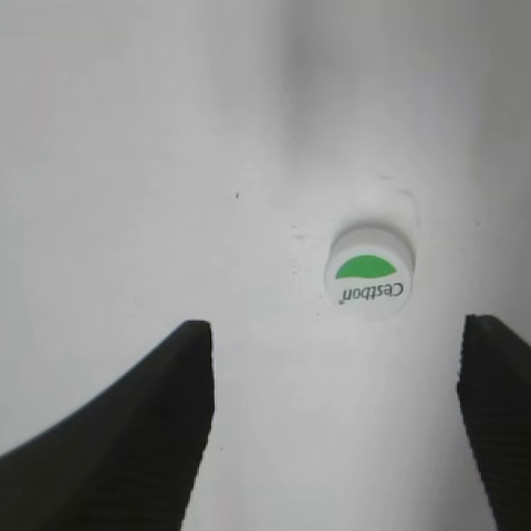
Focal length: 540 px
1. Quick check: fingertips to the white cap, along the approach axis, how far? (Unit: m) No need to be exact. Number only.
0.06
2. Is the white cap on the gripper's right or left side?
right
